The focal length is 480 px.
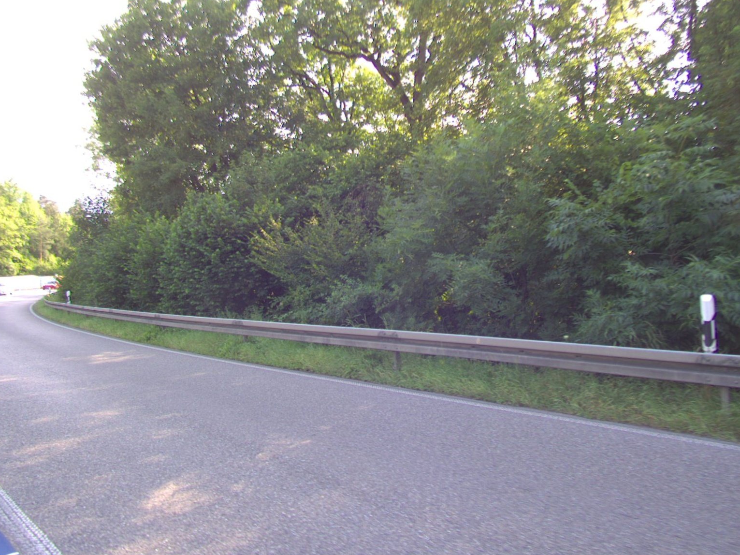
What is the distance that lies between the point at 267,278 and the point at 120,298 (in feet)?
27.7

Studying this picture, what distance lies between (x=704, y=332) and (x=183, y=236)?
1344cm

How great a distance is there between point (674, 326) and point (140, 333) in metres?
13.0

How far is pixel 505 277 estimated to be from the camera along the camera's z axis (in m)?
7.84

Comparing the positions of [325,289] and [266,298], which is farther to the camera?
[266,298]

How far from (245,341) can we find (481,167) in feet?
20.8

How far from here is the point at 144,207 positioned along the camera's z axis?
24743 mm

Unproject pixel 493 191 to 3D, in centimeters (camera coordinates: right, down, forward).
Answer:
(225, -152, 889)

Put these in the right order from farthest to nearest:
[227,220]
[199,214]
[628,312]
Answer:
[199,214] > [227,220] > [628,312]

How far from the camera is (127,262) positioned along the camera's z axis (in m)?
20.0

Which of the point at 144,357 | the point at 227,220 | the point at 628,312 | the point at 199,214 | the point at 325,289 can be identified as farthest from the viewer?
the point at 199,214

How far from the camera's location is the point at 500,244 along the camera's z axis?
8.35 m

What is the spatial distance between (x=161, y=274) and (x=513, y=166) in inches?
441

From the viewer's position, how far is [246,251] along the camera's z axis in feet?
48.4

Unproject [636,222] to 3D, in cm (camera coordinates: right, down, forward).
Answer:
(396, -80, 734)

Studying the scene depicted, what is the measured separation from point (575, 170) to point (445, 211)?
7.63 ft

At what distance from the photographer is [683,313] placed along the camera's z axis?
572cm

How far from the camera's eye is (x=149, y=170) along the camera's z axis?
22743 millimetres

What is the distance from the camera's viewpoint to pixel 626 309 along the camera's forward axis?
254 inches

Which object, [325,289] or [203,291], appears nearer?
[325,289]

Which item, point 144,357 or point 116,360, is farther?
point 144,357

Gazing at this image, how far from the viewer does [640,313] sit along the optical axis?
19.5 feet

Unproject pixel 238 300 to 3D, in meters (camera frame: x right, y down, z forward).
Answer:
(-4.22, 0.73, 15.28)
